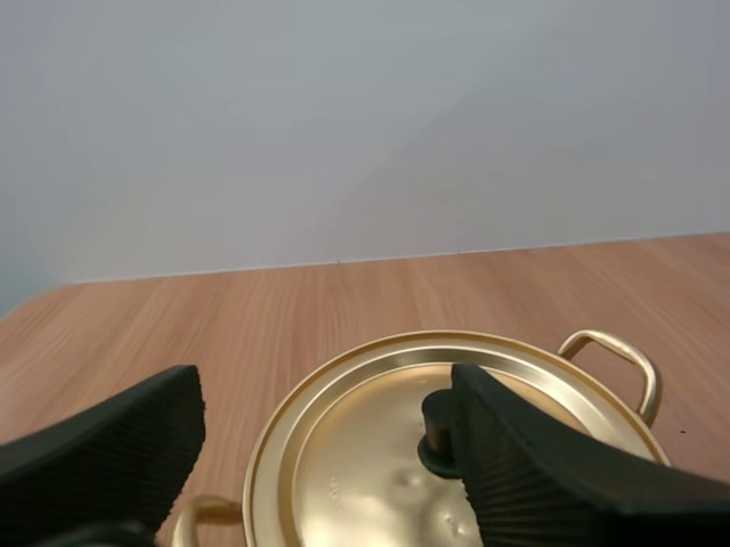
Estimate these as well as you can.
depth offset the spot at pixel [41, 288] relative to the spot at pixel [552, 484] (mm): 428
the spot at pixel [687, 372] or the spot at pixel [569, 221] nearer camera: spot at pixel [687, 372]
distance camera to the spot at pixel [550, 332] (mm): 368
